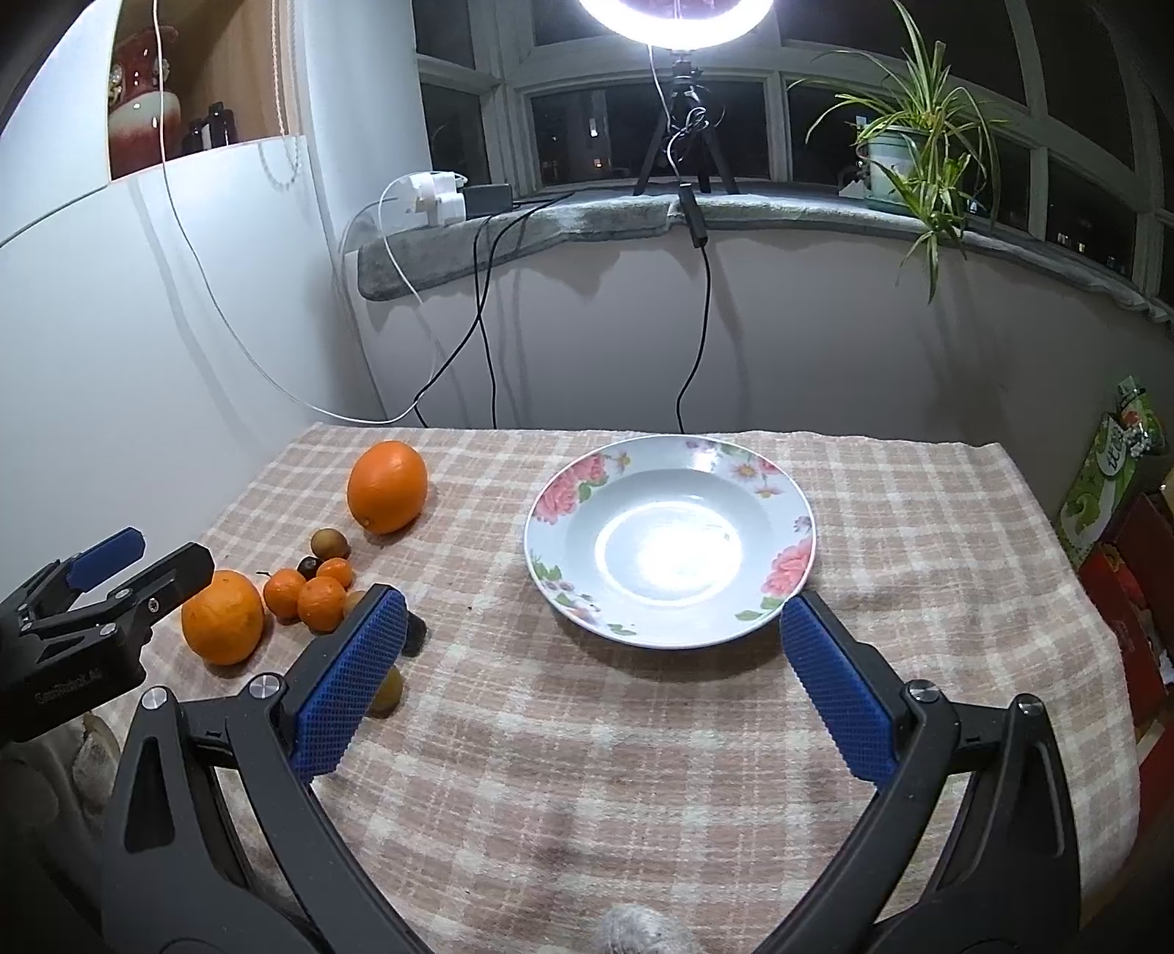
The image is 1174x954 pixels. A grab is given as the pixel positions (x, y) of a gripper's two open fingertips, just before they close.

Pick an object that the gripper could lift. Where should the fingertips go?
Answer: [[345, 516], [434, 468]]

